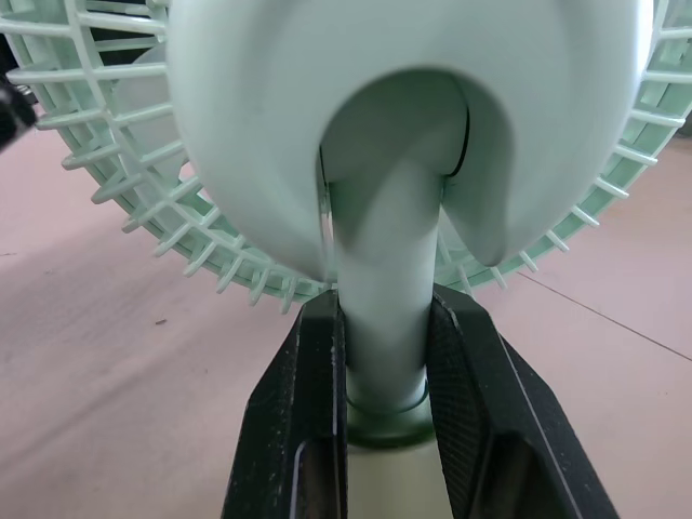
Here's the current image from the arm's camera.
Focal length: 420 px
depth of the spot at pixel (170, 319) Approximately 0.262 m.
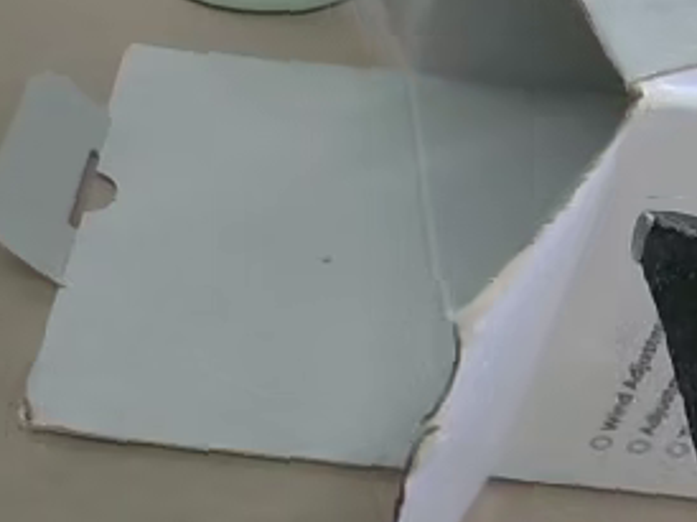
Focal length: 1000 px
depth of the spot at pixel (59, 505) Approximately 0.170 m.
